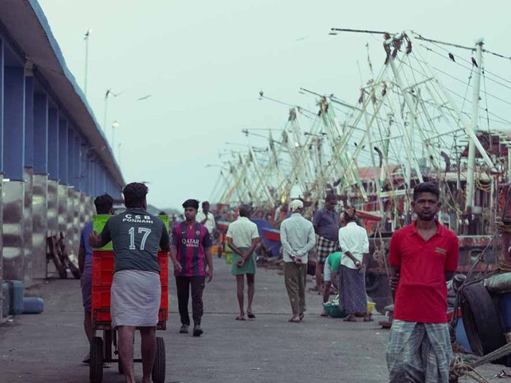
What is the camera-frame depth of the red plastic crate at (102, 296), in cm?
985.9
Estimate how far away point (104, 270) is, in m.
9.88
